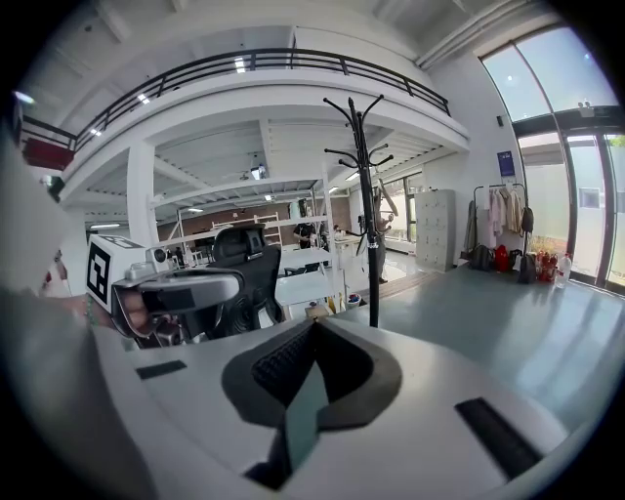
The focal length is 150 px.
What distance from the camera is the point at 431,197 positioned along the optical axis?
2.838 meters

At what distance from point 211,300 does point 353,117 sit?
2.929 feet

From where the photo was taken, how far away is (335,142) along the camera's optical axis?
2.580m

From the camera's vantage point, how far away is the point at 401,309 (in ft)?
5.440

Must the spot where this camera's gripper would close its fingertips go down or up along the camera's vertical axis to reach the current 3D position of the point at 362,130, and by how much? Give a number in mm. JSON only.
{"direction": "up", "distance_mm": 626}

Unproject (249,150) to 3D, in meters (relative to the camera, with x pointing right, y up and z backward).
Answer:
(-1.239, 1.863, -2.424)

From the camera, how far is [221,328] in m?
0.727

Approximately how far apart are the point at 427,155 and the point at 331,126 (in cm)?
275.6

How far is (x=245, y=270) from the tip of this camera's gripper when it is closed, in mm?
791

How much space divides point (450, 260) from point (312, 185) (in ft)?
11.689

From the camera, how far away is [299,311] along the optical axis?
2.039 m

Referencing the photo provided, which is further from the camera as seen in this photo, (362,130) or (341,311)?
(341,311)

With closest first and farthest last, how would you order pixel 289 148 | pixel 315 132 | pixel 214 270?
pixel 214 270 < pixel 315 132 < pixel 289 148

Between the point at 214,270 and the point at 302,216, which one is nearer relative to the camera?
the point at 214,270

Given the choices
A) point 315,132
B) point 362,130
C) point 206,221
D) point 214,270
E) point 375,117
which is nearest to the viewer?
point 214,270

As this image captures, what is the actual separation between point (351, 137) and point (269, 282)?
295.1 centimetres

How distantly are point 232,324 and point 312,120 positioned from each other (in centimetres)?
269.6

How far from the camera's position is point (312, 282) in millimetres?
1945

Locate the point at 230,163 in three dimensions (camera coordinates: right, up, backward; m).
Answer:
(-1.816, 1.840, -2.742)

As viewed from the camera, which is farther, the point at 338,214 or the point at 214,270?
the point at 338,214

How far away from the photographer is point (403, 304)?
1.753 meters

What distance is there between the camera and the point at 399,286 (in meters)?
2.333

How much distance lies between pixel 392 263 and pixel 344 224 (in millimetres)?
1893

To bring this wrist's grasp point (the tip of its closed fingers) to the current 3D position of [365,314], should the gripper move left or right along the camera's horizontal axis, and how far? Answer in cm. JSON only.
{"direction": "right", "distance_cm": 63.0}

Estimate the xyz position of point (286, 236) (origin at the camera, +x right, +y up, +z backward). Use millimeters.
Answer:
(-883, 341, -4753)

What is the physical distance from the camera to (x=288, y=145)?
2.557 meters

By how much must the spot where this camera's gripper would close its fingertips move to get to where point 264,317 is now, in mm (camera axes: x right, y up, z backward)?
(-321, -415, -789)
